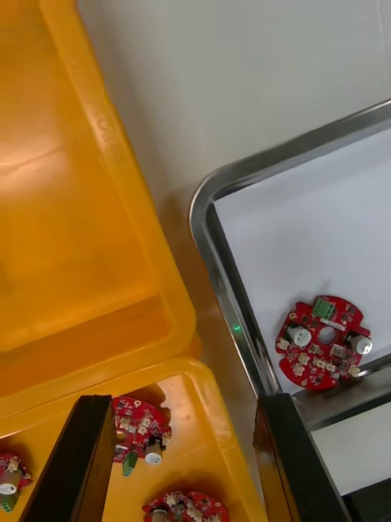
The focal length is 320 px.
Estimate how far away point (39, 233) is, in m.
0.253
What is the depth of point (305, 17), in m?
0.232
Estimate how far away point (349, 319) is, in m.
0.297
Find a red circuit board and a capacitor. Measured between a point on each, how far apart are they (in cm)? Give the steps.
Red circuit board: pixel (315, 364), depth ≈ 29.4 cm
Capacitor: pixel (300, 336), depth ≈ 27.3 cm
Offset in the image plane ≈ 3.9 cm
Depth offset = 29.4 - 27.3 = 2.1 cm
Total distance = √(offset in the image plane² + depth offset²) = √(3.9² + 2.1²) = 4.4 cm
